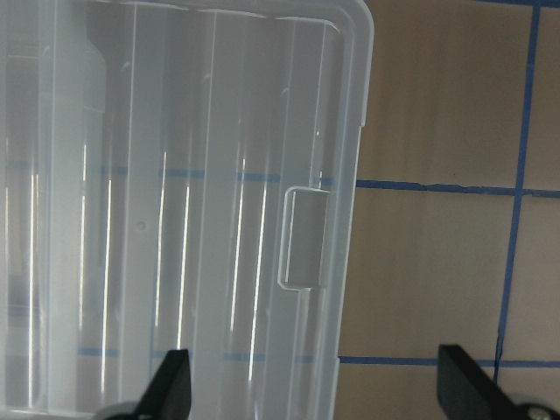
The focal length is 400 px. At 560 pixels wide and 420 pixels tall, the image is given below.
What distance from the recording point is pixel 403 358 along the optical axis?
0.556 metres

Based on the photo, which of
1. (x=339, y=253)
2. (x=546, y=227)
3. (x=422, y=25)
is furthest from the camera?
(x=546, y=227)

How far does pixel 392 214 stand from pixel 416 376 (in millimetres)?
231

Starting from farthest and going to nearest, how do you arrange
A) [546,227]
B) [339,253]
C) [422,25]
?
[546,227], [422,25], [339,253]

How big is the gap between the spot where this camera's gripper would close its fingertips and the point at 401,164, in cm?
40.5

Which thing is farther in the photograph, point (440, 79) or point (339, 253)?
point (440, 79)

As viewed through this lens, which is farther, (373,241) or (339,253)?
(373,241)

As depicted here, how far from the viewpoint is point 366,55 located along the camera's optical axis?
31.5cm

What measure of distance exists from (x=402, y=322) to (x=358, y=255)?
0.112 metres

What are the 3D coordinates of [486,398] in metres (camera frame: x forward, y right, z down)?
(0.112, 0.056, 0.053)

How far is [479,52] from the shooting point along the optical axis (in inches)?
20.03

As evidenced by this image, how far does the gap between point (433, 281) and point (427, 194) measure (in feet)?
0.386

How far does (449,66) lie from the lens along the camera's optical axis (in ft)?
1.671

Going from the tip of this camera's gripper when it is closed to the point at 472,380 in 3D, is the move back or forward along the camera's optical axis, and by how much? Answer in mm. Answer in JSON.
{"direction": "back", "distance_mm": 39}

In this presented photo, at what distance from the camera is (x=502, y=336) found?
0.558m

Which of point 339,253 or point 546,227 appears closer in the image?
point 339,253

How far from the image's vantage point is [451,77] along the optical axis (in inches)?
20.12

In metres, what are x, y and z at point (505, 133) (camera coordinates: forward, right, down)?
(0.523, 0.285, -0.096)

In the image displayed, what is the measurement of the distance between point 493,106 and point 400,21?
0.531 feet

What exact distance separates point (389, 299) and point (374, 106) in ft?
0.839

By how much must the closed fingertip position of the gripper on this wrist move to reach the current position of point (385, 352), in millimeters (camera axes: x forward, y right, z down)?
(394, 126, 138)

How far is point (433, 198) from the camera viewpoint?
0.529m

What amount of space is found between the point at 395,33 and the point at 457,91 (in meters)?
0.107

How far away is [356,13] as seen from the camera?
31.0cm

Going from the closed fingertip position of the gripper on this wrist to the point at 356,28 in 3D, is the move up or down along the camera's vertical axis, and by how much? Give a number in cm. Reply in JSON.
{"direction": "up", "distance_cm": 19.8}

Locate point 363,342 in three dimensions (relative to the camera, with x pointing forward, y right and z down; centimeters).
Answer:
(55.0, 10.6, 18.4)

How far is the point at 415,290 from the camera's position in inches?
21.41
